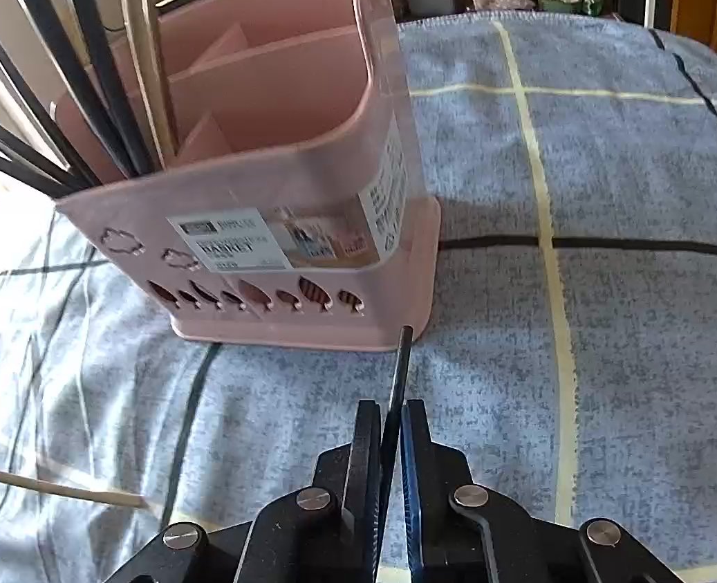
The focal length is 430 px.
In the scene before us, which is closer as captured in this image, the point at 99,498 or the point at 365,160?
the point at 365,160

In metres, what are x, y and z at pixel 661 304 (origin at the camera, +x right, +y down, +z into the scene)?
(0.135, 0.005, 0.156)

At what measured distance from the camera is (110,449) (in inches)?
7.59

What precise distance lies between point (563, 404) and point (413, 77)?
283mm

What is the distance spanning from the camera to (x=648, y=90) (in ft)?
0.811

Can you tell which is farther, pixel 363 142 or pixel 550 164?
pixel 550 164

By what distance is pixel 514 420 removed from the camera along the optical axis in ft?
0.492

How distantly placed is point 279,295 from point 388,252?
5.5 cm

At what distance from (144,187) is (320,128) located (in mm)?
65

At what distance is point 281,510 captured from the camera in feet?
0.239

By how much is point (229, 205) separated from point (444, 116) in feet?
0.659

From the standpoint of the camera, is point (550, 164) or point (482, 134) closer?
point (550, 164)

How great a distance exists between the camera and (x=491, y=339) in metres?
0.173

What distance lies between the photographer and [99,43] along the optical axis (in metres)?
0.069

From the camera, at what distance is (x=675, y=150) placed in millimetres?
204

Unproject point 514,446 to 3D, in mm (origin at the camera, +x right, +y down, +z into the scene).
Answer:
(58, 58, 145)

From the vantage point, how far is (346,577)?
62 millimetres

